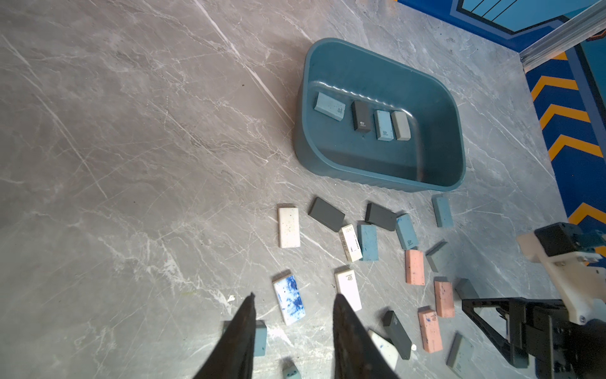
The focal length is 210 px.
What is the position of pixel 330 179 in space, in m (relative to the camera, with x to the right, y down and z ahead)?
(0.047, -0.008, 0.296)

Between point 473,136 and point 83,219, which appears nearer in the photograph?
point 83,219

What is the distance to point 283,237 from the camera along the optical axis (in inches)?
9.78

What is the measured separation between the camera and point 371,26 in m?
0.398

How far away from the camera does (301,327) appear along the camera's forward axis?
0.243 m

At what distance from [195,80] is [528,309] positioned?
1.483 ft

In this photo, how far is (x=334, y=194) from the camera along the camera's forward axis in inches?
11.54

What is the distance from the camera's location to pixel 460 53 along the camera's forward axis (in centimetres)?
47.5

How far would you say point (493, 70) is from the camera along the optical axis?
0.505 meters

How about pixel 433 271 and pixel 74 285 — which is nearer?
pixel 74 285

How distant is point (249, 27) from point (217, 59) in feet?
0.242

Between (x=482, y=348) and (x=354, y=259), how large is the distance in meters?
0.255

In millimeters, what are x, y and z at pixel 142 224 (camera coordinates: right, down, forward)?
(-156, 36, 216)

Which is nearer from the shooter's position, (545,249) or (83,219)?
(83,219)

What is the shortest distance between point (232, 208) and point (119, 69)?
195 mm

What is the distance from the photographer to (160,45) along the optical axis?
261 millimetres

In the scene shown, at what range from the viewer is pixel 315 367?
0.783ft

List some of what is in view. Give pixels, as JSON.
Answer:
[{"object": "box", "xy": [377, 178]}]
